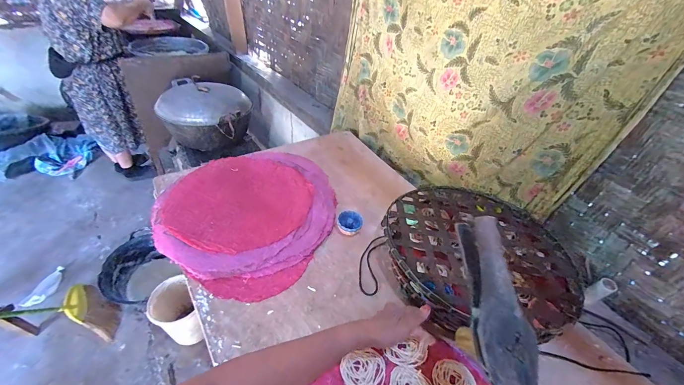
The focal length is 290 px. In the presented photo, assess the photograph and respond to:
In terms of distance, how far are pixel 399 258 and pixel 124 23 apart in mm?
1899

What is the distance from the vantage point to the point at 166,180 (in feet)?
2.648

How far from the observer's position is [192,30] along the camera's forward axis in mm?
2222

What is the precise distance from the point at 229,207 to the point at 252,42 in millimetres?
1593

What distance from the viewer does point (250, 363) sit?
0.371 m

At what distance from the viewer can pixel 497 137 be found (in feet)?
2.302

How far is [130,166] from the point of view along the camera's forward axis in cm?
229.2

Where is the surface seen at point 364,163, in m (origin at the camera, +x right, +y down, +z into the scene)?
(0.072, -0.094, 0.948)

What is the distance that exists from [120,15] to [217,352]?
1800 mm

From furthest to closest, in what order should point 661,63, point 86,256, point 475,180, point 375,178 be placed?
1. point 86,256
2. point 375,178
3. point 475,180
4. point 661,63

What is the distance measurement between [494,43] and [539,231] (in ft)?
1.497

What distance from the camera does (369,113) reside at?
1043 mm

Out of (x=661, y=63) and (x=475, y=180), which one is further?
(x=475, y=180)

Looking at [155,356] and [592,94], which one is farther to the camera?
[155,356]

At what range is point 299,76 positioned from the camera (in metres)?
1.613

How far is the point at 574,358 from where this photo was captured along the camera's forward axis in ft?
1.765

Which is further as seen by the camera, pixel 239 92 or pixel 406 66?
pixel 239 92

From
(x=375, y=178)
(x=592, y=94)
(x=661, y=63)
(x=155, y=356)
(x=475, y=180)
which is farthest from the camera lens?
(x=155, y=356)

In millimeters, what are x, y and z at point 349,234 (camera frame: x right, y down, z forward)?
(18, 103, 710)

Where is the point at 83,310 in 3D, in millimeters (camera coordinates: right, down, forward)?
(-1299, 594, 1452)

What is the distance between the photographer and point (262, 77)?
1.701 m

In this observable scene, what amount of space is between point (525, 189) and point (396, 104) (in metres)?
0.443

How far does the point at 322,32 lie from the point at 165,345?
1600 mm
